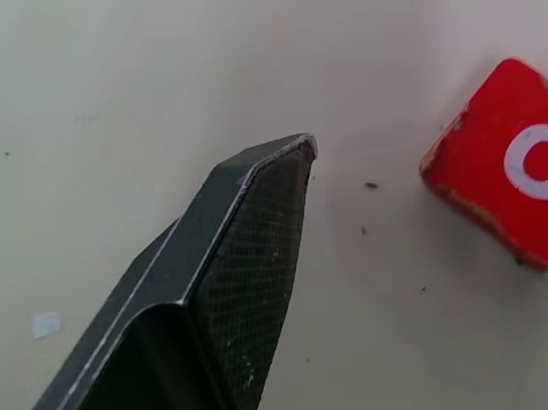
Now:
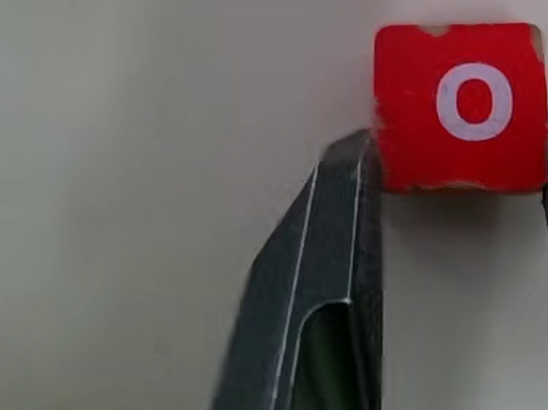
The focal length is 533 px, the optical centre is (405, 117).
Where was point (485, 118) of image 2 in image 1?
moved
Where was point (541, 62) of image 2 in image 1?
moved
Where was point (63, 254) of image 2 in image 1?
out of view
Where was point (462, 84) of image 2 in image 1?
moved
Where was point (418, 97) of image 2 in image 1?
moved
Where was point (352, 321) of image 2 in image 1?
on the gripper
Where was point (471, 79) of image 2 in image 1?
moved
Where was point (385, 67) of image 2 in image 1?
moved
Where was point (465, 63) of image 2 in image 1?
moved
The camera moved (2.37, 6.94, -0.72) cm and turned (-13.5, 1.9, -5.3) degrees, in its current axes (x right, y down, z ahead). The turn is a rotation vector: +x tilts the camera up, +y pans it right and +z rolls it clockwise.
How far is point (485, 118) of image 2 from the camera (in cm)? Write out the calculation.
Same point in image 1: it moved, so can't triangulate
Depth ≈ 9.0 cm
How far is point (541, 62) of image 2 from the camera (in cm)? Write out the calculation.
Same point in image 1: it moved, so can't triangulate
Depth ≈ 8.9 cm
